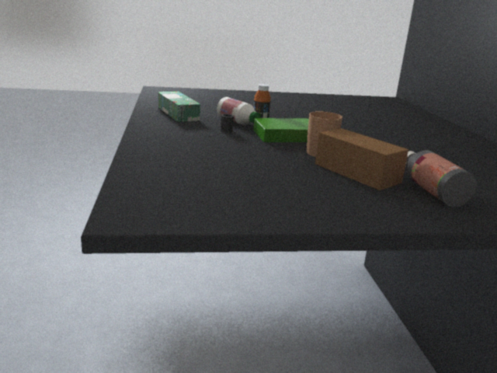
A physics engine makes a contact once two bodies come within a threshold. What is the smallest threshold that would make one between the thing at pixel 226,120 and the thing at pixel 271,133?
5.6 centimeters
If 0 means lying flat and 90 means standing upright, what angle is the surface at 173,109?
90 deg
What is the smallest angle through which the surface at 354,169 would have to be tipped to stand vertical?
0 deg
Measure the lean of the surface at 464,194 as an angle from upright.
0 deg
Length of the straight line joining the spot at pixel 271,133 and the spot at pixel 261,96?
18.2 centimeters
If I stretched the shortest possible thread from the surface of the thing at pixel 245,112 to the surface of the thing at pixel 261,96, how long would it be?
1.0 centimeters
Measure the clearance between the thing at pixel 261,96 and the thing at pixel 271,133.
6.1 centimeters
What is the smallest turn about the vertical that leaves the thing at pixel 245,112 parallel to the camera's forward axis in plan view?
42 deg
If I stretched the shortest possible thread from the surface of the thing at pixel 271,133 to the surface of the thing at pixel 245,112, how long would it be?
0.6 centimeters
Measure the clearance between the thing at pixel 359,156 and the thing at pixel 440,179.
0.9 centimeters
